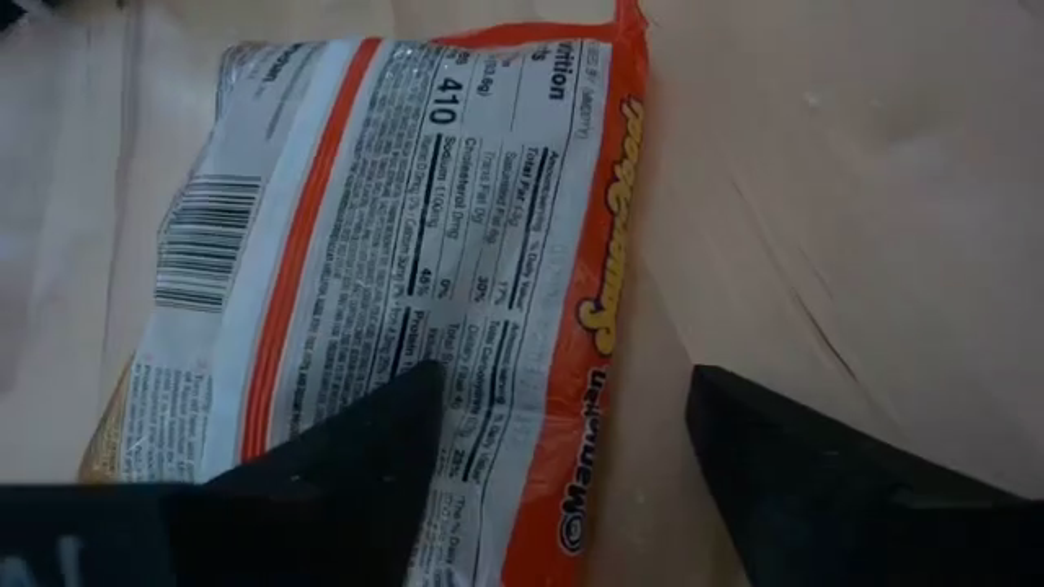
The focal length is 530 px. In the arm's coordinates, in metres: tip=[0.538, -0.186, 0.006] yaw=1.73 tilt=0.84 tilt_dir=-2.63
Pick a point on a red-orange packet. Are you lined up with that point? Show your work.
Red-orange packet: pixel (408, 245)
Spot straight below the gripper: (574, 390)
Error right in the image ≈ -0.025 m
Error up in the image ≈ 0.025 m
Image right, in the arm's axes = (cos(yaw), sin(yaw)) = (cos(1.73), sin(1.73)) = (-0.159, 0.987)
Image up, in the arm's axes = (-sin(yaw), cos(yaw)) = (-0.987, -0.159)
Move = error right · image right + error up · image up = -0.025 · (-0.159, 0.987) + 0.025 · (-0.987, -0.159) = (-0.021, -0.029) m
New position = tip + move = (0.538, -0.186) + (-0.021, -0.029) = (0.517, -0.215) m
Length of the move = √((-0.021)² + (-0.029)²) = 0.036 m
Lined up (within 0.02 m)? 0.036 ≥ 0.02, so no
